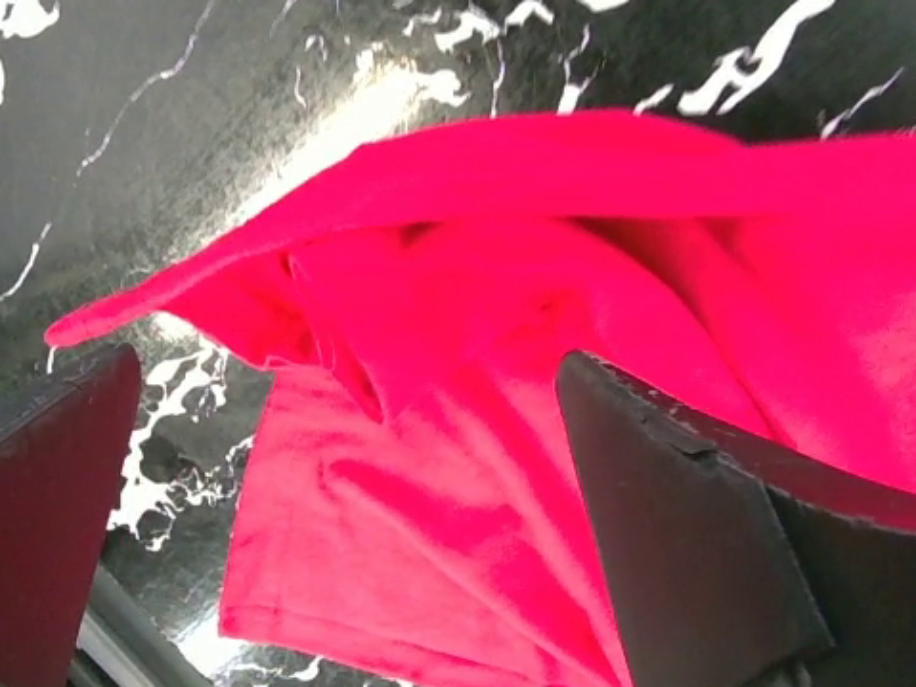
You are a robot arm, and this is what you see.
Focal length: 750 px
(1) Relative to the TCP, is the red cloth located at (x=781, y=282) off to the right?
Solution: Yes.
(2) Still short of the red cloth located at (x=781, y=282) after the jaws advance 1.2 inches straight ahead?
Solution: Yes.
